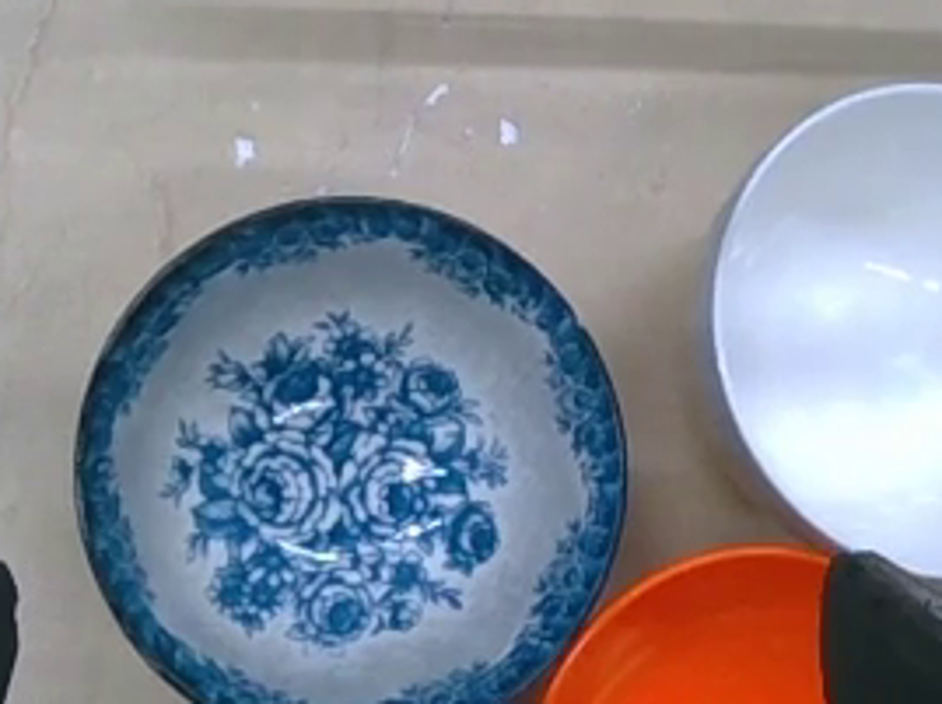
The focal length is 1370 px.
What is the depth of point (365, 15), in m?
0.371
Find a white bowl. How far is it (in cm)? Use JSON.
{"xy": [936, 278], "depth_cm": 37.1}
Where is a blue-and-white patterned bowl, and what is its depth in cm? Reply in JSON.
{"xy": [351, 450], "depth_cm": 34.0}
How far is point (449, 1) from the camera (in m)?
0.377
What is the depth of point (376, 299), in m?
0.328
